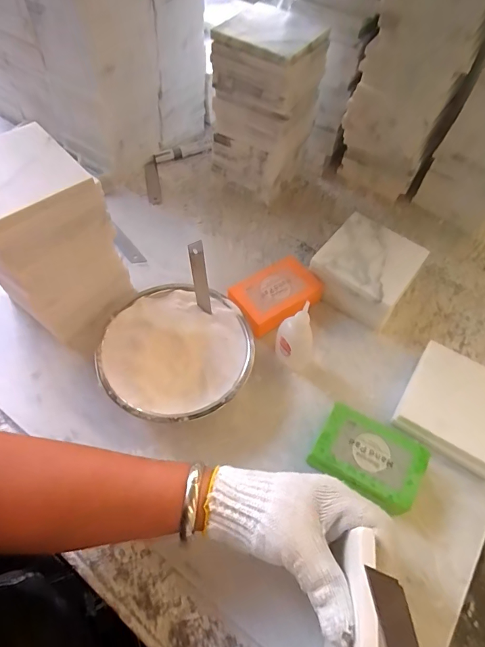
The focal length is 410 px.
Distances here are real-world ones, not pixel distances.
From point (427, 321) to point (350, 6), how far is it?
1.273 ft

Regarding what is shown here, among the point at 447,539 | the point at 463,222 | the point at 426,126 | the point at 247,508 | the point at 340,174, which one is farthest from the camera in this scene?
the point at 340,174

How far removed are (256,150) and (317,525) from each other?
1.447 feet

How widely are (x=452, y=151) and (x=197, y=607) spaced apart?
572mm

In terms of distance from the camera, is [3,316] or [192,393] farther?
[3,316]

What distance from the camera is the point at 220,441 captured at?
402mm

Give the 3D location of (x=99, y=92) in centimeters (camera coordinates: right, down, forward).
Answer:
(-18.0, -29.2, 51.3)

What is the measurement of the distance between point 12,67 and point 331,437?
2.095ft

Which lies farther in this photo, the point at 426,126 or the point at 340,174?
the point at 340,174

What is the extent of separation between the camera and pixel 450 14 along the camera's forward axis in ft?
1.305

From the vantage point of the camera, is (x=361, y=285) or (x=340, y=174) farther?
(x=340, y=174)

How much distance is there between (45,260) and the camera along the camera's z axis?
0.359 metres

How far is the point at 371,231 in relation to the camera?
48.6cm

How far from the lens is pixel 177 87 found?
604mm

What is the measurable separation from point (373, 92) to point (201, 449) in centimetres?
45.5

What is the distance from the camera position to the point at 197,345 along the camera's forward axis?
0.422 meters

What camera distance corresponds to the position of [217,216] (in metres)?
0.577

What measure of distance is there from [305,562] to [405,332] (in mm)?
297

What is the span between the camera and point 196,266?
0.406 m

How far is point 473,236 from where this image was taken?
0.573 metres

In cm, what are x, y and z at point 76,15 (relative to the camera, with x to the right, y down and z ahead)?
(-17.8, -33.2, 43.6)

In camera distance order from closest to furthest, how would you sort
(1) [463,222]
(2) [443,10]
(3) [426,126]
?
(2) [443,10] < (3) [426,126] < (1) [463,222]

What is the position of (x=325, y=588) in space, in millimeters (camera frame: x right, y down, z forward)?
(53, 171, 269)
